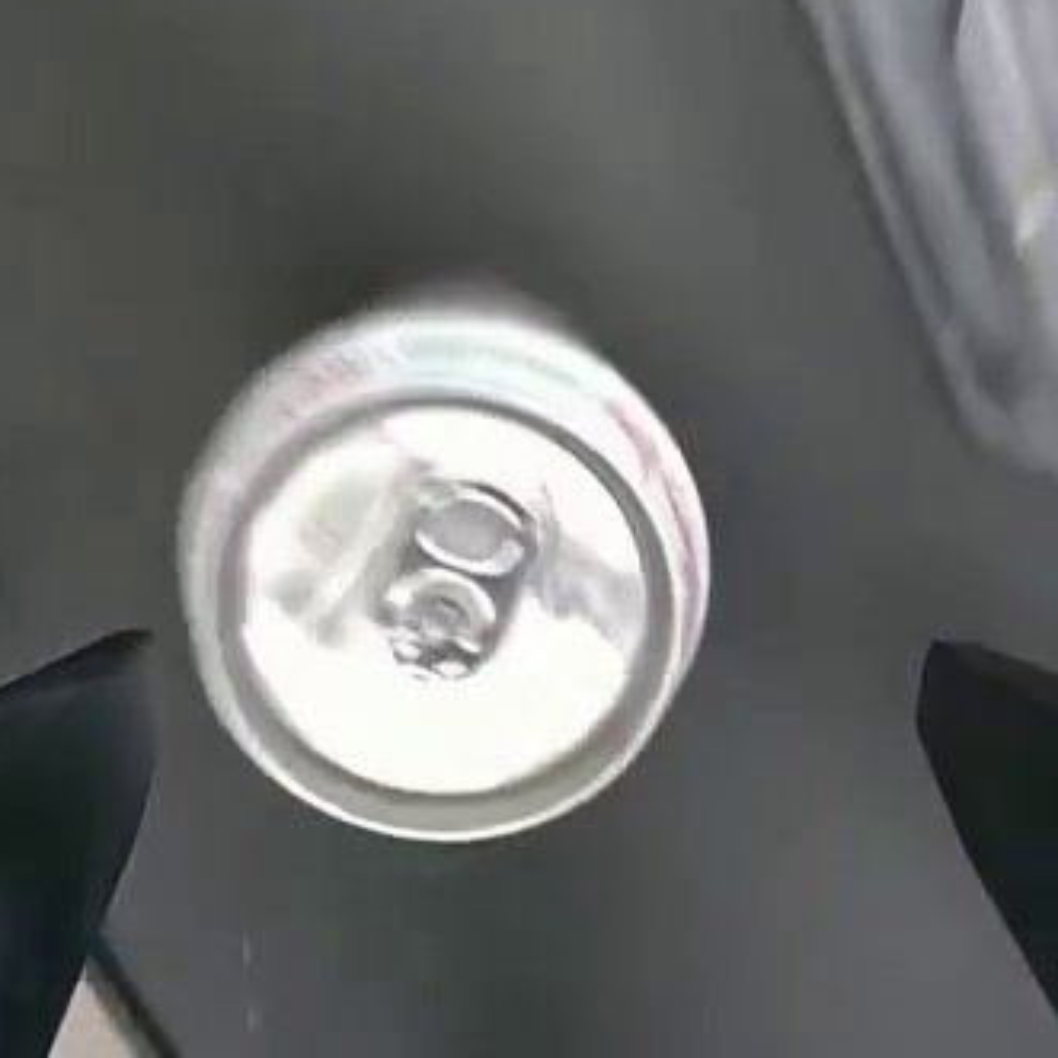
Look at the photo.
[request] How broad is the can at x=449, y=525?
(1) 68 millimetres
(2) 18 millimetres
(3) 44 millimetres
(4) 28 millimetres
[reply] 1
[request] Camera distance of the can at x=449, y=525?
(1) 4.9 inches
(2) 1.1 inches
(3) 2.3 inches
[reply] 1
